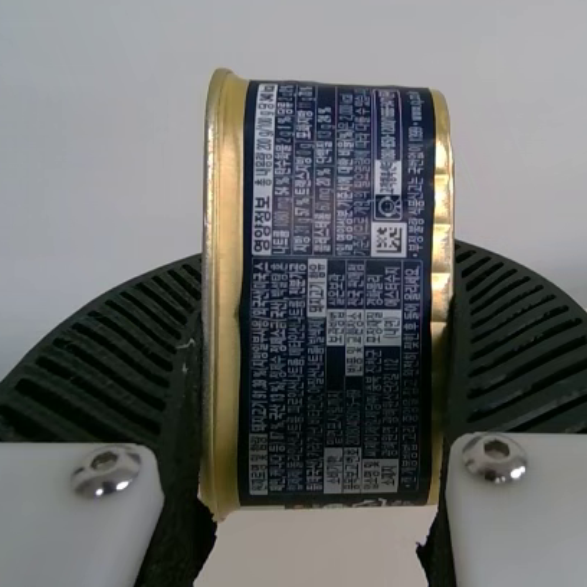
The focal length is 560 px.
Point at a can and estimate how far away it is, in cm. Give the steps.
Location: (330, 179)
Edge pixels: (323, 505), (330, 85)
Apparent size = √((330 − 323)² + (505 − 85)²) = 420 px
True size ≈ 7.9 cm
Distance = focal length × true size ÷ apparent size = 560 × 7.9 ÷ 420 = 10.5 cm
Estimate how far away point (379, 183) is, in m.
0.104
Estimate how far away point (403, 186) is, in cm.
10.5
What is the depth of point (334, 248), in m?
0.103
